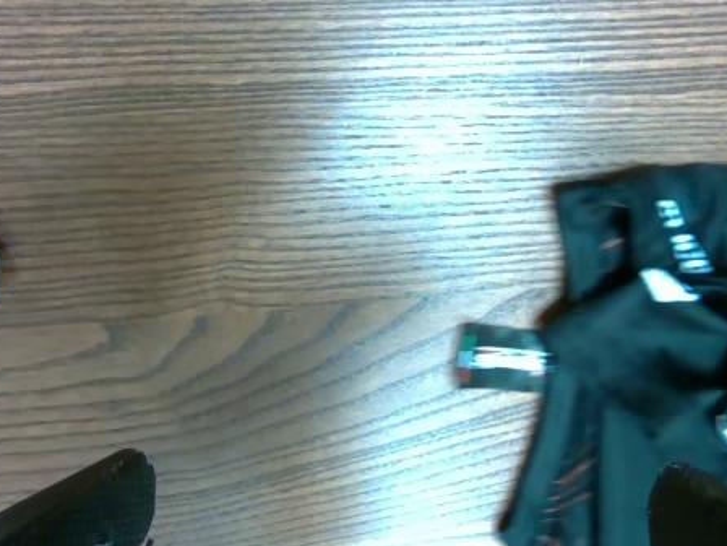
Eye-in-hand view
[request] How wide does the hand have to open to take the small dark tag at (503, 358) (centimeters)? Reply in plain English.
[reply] Somewhere near 3.0 cm.
